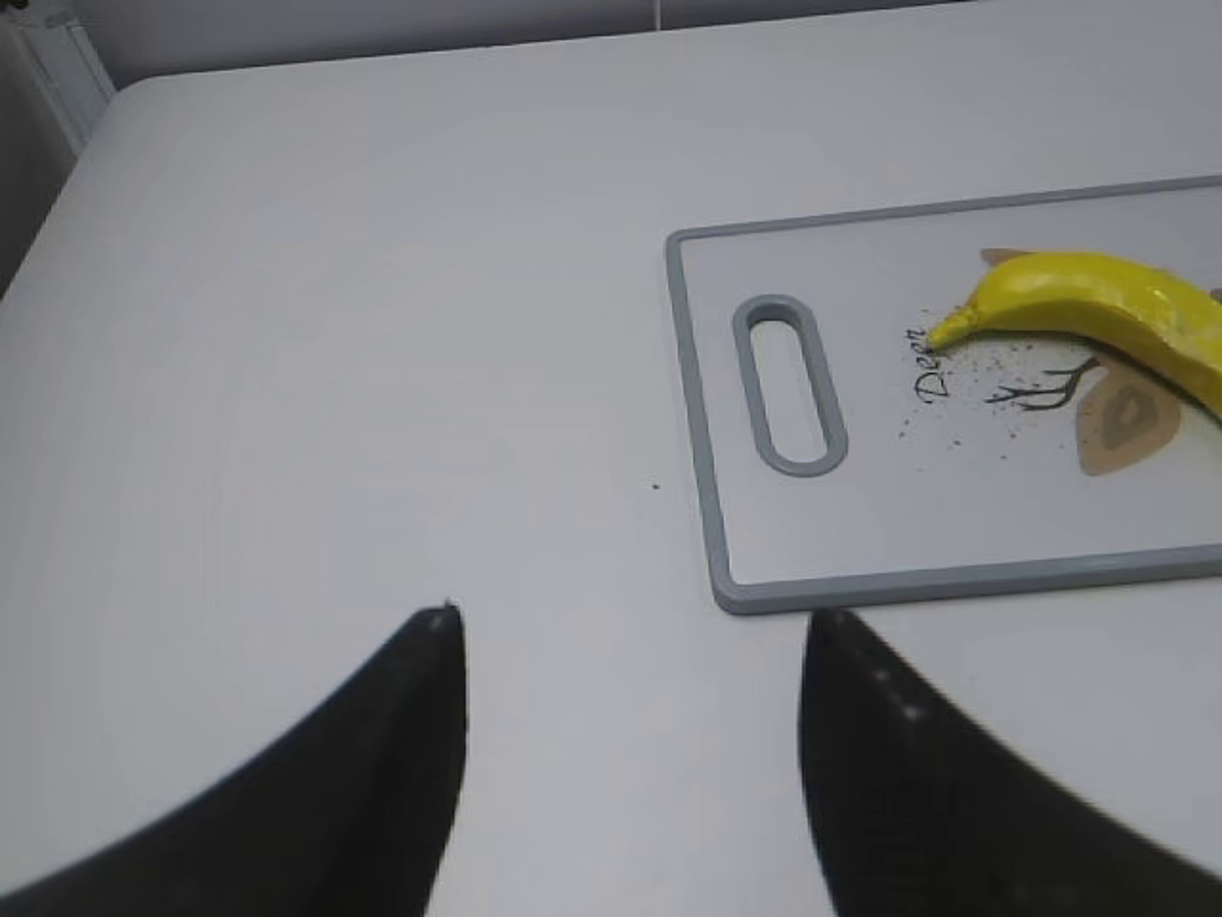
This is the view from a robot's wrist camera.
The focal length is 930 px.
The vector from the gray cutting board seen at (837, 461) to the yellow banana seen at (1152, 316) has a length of 149 millimeters.
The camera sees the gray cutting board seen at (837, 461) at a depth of 406 millimeters.
